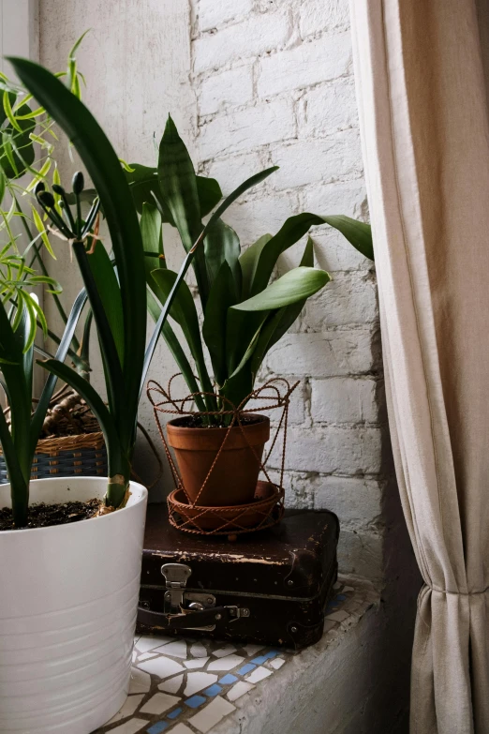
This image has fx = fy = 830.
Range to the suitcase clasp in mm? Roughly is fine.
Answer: 1095 mm
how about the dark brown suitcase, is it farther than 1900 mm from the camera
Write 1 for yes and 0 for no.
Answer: 0
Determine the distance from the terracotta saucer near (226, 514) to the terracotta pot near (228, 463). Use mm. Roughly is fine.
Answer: 69 mm
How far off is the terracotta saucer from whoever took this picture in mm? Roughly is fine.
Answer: 1120 mm
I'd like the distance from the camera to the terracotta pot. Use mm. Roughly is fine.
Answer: 1114 mm
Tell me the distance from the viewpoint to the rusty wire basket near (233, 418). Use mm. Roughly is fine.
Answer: 1124 mm
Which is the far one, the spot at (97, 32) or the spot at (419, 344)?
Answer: the spot at (97, 32)
